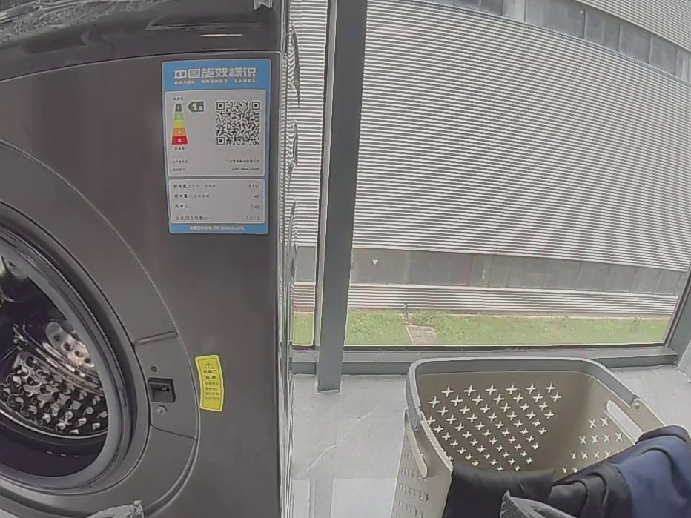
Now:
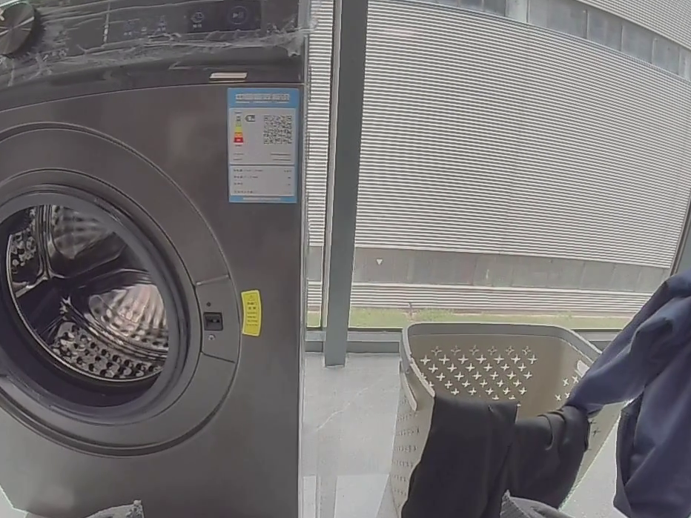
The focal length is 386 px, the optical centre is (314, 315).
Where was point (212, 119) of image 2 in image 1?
[143, 112]
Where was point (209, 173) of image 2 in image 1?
[142, 192]
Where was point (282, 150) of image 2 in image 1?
[245, 154]
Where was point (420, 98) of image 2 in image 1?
[426, 93]
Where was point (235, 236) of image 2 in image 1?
[182, 280]
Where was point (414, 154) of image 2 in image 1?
[418, 155]
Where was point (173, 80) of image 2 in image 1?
[87, 56]
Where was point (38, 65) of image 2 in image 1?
out of view
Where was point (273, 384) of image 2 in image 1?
[246, 465]
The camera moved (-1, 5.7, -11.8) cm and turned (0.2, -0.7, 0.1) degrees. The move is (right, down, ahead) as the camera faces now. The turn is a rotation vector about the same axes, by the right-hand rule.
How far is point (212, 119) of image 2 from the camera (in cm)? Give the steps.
Match in image 1: (143, 112)
Lens distortion: too large to triangulate
Estimated depth ≈ 32.8 cm
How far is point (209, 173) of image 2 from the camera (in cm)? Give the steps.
Match in image 1: (142, 192)
Lens distortion: too large to triangulate
Estimated depth ≈ 35.1 cm
